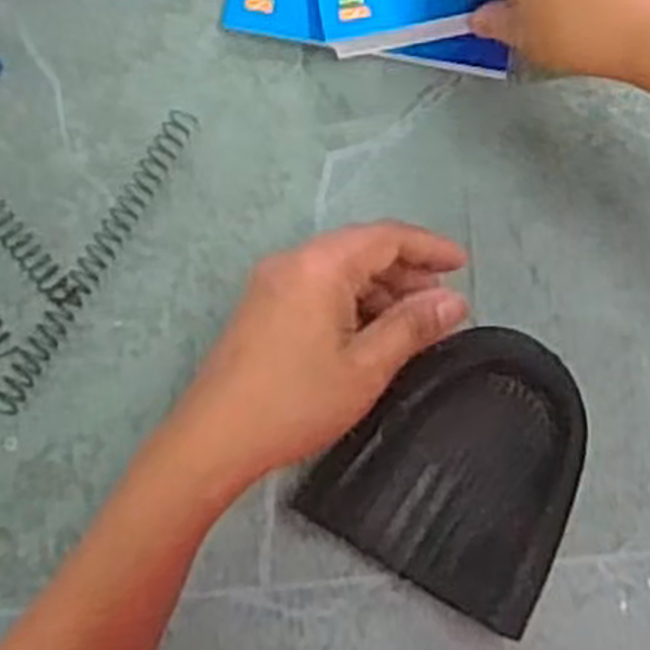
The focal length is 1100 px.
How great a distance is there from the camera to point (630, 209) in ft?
1.55

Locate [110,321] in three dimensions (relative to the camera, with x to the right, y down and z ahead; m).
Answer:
(-0.093, -0.003, 0.490)

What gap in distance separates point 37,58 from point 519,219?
0.766ft

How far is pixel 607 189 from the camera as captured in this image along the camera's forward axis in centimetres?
47.5

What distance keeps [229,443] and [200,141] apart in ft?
0.56

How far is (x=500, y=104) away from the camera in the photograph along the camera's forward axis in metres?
0.49

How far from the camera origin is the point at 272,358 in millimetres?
388

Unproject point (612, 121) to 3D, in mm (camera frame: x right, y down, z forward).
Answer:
(130, -91, 480)

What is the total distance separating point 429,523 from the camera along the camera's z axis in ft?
1.46

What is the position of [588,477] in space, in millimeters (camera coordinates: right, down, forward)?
(111, 64, 461)

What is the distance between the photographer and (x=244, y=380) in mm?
388

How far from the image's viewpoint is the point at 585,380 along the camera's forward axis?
467mm

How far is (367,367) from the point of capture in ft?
1.31

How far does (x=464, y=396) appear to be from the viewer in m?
0.44
